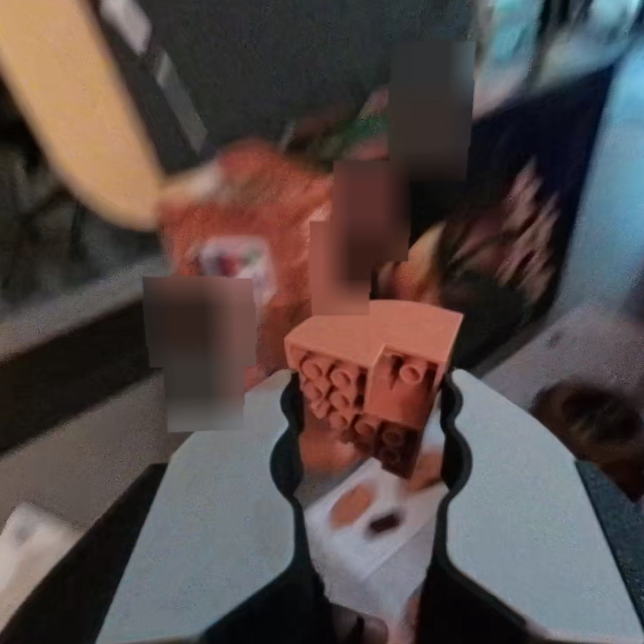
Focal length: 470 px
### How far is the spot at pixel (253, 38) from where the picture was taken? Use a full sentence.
From where the picture was taken, the spot at pixel (253, 38) is about 30.8 centimetres away.

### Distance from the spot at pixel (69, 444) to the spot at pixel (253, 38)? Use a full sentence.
The spot at pixel (69, 444) lies at a distance from the spot at pixel (253, 38) of about 30.8 centimetres.

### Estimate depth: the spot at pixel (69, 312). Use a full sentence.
From the look of it, the spot at pixel (69, 312) is 52.7 centimetres from the camera.

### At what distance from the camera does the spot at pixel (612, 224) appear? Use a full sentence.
The camera is separated from the spot at pixel (612, 224) by 52.0 centimetres.

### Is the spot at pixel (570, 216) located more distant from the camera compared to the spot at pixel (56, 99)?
Yes.

